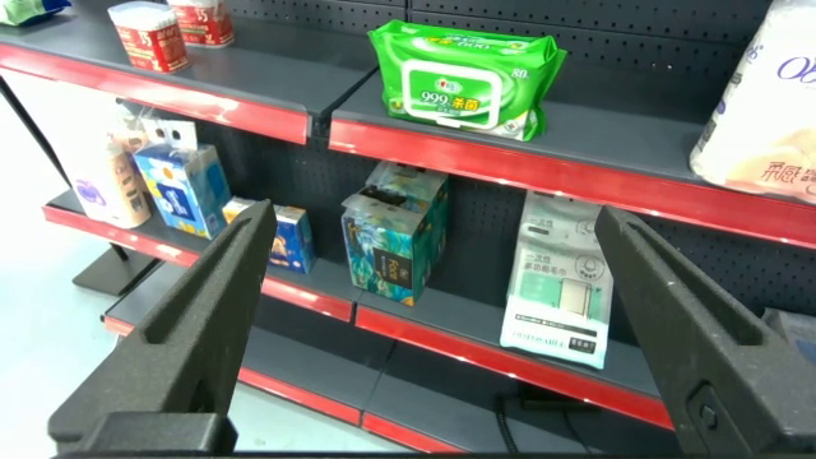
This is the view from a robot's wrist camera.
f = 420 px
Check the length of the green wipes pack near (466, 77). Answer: around 7.5 inches
